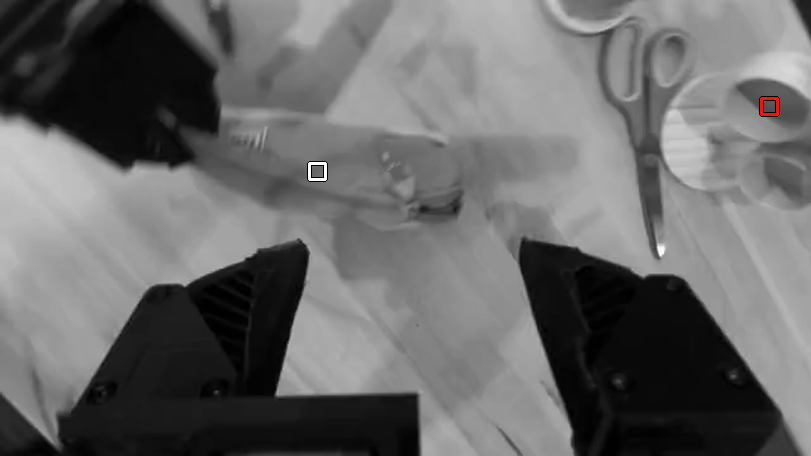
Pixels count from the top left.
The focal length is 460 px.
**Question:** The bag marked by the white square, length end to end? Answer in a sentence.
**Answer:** Measured end to end, the bag marked by the white square is approximately 7 inches.

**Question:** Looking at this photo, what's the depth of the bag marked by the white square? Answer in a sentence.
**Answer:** The bag marked by the white square has a depth from the camera of 12 inches.

